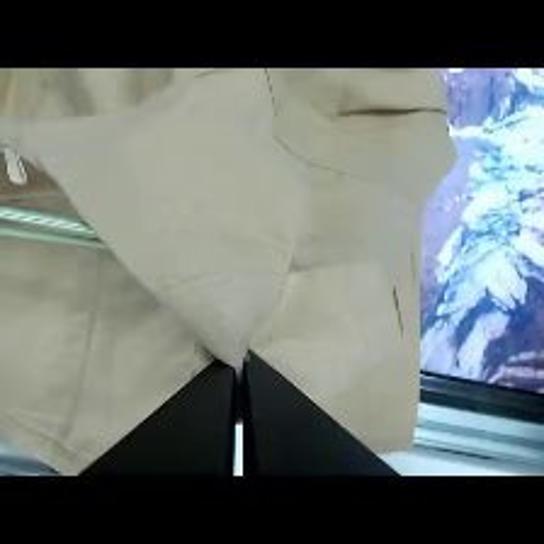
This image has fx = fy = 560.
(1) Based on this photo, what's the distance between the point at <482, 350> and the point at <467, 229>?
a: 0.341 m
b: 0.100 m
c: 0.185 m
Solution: b
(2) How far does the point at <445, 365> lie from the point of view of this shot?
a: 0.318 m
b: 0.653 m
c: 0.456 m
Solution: c
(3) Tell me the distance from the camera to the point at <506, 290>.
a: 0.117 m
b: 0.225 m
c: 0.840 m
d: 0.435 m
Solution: d
